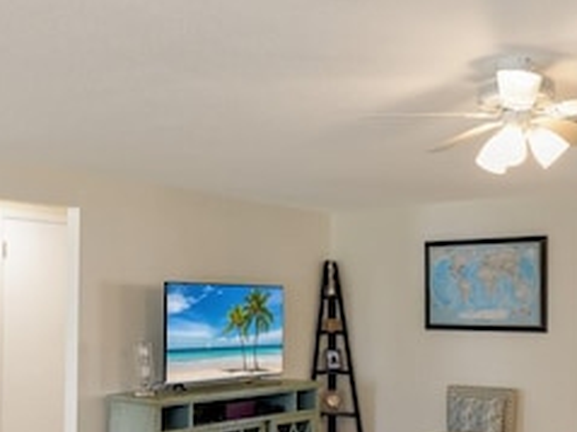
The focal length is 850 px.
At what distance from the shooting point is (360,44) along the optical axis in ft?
8.45

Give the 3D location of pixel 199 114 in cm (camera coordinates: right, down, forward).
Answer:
(-36, -41, 355)

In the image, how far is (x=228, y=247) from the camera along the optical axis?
613 cm

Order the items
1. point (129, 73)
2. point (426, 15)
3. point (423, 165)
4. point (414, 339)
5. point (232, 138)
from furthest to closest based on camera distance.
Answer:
point (414, 339) > point (423, 165) > point (232, 138) > point (129, 73) > point (426, 15)

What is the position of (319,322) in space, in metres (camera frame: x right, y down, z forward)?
(0.26, 0.87, 6.89)

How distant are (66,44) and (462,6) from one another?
118cm

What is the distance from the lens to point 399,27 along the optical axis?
2415 millimetres

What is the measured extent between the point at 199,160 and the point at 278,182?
2.94 ft

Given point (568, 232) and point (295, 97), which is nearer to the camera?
point (295, 97)

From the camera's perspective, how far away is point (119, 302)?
533 centimetres

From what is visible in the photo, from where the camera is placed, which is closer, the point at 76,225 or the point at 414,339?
the point at 76,225

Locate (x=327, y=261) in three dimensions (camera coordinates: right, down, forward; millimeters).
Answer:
(327, 389, 7050)

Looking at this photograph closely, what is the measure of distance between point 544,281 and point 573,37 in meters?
3.74

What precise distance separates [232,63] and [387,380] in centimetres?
444

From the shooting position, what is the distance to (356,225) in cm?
701

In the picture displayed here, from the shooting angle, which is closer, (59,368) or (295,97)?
(295,97)

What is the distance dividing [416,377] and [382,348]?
38cm

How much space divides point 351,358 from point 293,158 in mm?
2875

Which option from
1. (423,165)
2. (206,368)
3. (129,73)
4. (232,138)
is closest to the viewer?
(129,73)

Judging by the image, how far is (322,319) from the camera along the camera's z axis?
6887 millimetres

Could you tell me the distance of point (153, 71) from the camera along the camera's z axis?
2908 mm

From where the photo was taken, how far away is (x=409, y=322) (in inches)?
262

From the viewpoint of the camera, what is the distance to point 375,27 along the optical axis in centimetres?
242
